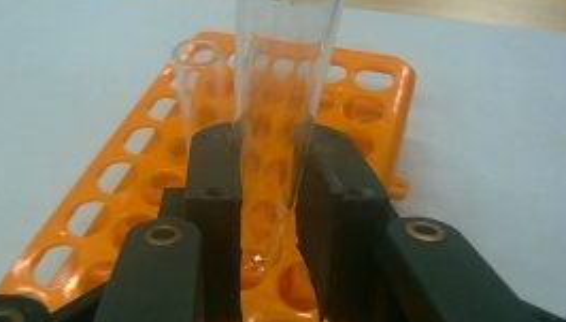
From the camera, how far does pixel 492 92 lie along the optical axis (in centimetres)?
28.9

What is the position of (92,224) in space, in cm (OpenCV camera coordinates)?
(-7.6, 2.5, 17.6)

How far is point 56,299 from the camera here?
0.153 metres

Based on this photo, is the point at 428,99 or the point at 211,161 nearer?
the point at 211,161

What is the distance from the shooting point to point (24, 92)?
1.001ft

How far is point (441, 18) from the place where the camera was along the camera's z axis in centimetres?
34.2

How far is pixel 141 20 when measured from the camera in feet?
1.177

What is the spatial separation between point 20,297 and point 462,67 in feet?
0.974

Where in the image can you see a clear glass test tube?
[292,41]

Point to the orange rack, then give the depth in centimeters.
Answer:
[135, 190], 18.6 centimeters

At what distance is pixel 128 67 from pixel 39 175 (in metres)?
0.104

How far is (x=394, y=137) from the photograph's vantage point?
200 mm

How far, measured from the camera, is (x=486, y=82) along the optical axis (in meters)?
0.295

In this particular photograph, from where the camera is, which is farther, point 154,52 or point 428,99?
point 154,52

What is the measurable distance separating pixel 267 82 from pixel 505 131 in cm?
23.1

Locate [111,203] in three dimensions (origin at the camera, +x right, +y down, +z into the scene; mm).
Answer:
(-70, 17, 181)

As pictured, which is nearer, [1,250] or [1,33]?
[1,250]

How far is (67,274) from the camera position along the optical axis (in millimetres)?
161

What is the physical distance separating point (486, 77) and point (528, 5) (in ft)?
0.402
